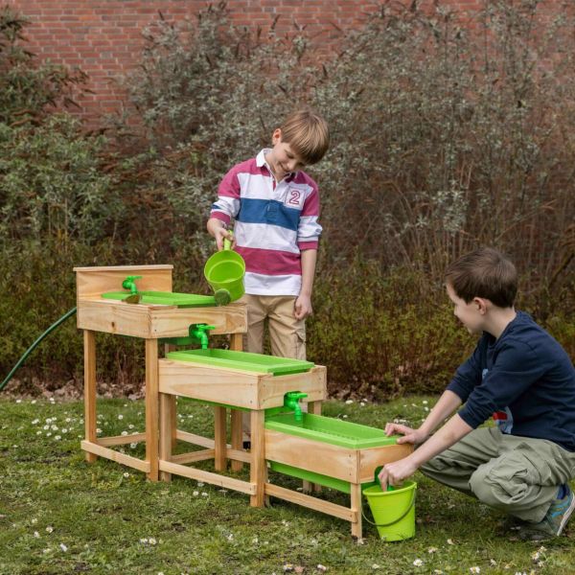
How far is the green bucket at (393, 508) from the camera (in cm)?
325.8
